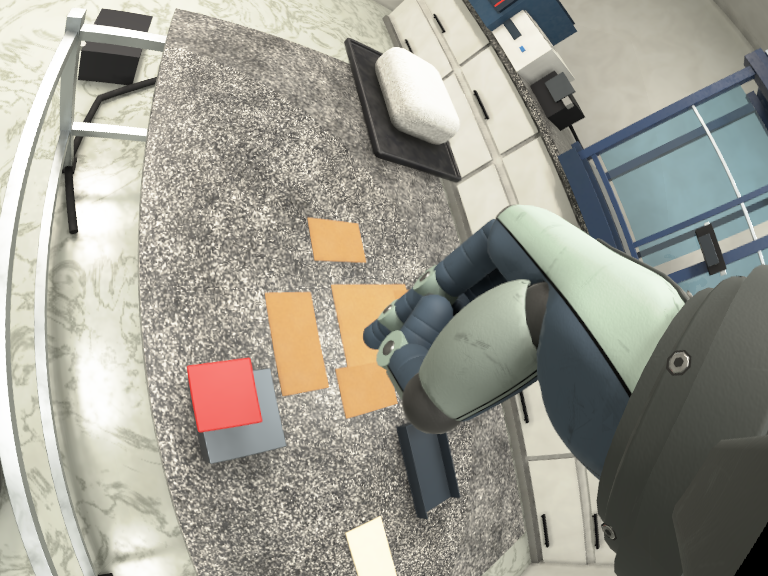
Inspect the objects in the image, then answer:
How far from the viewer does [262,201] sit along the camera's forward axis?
70.1 centimetres

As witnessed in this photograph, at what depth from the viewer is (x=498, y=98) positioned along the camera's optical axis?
7.403 ft

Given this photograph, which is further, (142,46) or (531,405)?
(531,405)

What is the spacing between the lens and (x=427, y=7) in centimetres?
270.1

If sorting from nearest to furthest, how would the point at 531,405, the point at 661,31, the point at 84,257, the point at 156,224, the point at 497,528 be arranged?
the point at 156,224, the point at 497,528, the point at 84,257, the point at 531,405, the point at 661,31

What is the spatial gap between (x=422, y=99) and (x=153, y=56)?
57.08 inches

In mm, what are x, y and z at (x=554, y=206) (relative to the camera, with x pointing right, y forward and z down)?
(1036, 2022, -495)

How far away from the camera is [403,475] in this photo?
28.09 inches

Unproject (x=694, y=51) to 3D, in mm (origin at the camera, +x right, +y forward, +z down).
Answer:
(3133, 2172, -2386)

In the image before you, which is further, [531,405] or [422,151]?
[531,405]

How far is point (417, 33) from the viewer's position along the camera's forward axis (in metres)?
2.78

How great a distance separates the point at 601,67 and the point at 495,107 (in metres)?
2.08

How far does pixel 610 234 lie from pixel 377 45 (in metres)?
2.53

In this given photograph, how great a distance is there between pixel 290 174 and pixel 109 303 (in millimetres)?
818

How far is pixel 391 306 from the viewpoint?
14.5 centimetres

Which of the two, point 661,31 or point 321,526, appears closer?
point 321,526

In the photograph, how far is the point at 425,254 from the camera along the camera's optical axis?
39.22 inches

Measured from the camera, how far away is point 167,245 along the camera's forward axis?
1.787 feet

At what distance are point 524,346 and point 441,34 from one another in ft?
11.12

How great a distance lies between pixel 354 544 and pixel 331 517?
3.08 inches

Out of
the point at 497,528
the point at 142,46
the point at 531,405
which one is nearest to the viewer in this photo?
the point at 142,46

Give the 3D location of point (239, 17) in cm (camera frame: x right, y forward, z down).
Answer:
(-93.6, 178.7, -175.2)

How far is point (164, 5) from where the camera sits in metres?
1.42
